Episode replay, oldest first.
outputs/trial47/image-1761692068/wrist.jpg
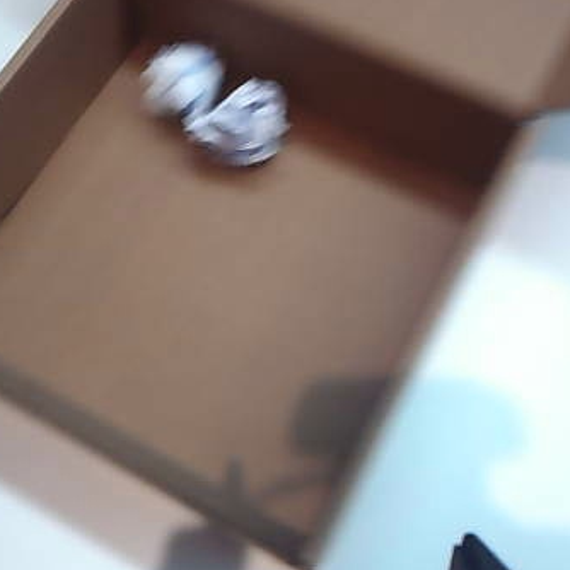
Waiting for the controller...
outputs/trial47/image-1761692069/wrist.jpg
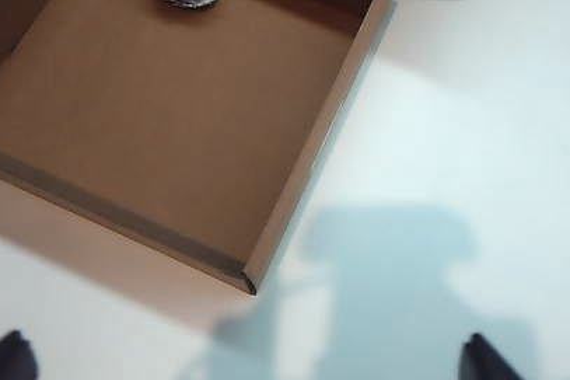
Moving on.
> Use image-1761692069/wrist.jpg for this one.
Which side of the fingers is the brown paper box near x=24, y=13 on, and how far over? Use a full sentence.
The arm's lateral step to align the jaws with the brown paper box near x=24, y=13 is 6.7 inches left.
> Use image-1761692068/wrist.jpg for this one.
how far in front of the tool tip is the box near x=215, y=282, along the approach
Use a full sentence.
Moving straight along its axis, the tool tip reaches the level of the box near x=215, y=282 after 9.0 inches.
